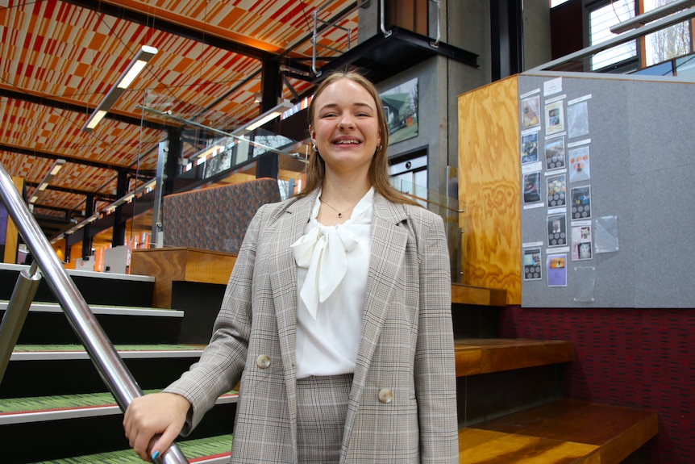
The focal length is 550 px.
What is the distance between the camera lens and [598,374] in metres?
3.41

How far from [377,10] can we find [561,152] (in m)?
3.23

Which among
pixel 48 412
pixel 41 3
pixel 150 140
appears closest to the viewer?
pixel 48 412

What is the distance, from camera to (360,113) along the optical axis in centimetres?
108

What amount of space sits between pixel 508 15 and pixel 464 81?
2.48 ft

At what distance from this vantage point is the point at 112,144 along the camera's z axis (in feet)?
42.7

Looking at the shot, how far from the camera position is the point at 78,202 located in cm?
2039

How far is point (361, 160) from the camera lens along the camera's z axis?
3.54ft

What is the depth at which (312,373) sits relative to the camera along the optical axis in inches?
36.9

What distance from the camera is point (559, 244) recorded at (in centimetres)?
368

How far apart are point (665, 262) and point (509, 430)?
146cm

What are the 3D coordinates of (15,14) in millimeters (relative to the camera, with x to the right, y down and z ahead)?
(-4435, -2910, 7328)

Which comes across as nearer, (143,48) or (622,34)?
(622,34)

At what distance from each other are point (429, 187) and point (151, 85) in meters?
6.56

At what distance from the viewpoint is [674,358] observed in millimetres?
3105

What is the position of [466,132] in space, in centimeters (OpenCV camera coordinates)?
(96, -80, 442)

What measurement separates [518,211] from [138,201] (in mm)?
2797

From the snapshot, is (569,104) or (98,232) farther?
(98,232)

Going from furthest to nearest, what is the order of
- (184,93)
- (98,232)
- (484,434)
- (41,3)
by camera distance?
(98,232), (184,93), (41,3), (484,434)

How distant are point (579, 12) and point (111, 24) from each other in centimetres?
610

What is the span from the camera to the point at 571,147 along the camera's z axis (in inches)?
146

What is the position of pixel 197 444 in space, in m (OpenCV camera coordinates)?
(-0.53, 0.75, 1.93)

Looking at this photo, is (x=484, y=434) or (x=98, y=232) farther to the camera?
(x=98, y=232)
